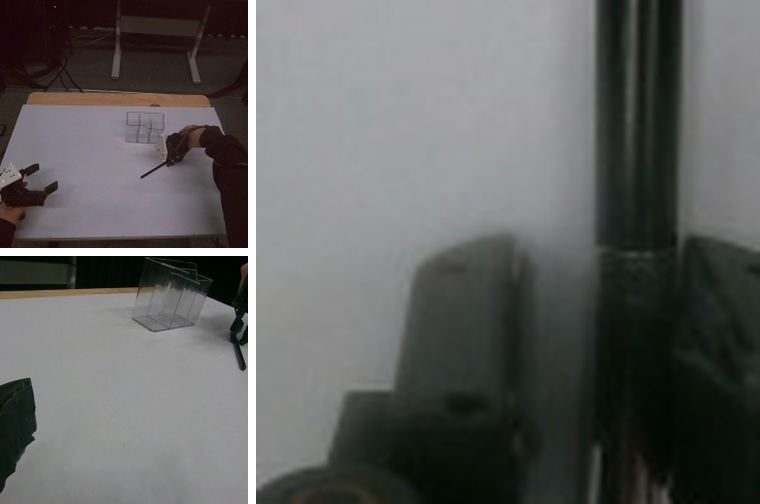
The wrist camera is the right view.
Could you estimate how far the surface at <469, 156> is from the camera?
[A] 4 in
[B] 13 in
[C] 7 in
A
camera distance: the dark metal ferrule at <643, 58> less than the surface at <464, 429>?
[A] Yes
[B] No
B
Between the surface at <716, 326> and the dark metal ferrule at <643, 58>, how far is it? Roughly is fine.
1 in
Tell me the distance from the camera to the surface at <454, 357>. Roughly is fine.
3 in
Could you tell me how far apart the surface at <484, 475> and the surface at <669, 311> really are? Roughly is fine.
1 in
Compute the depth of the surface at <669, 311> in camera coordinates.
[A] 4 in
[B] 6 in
A
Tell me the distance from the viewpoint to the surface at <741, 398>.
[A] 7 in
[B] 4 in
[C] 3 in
C
